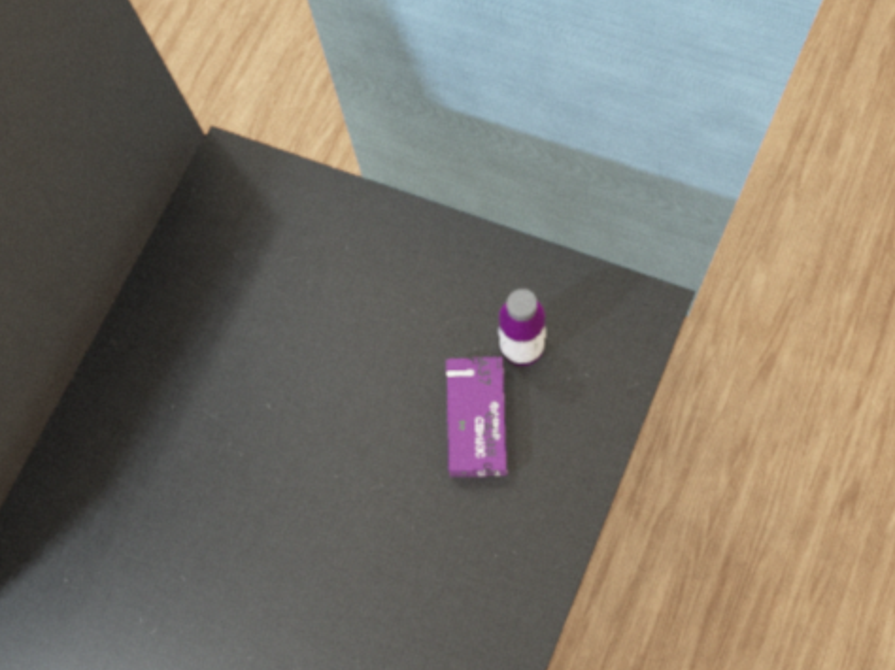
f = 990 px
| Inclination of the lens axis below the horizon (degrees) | 69 |
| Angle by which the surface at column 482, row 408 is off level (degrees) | 0 |
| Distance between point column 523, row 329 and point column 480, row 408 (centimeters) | 10.9 |
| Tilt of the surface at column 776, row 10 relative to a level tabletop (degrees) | 90 |
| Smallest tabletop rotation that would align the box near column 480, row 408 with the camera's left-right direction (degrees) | 89 |
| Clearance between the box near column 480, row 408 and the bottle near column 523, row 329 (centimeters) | 0.8 |
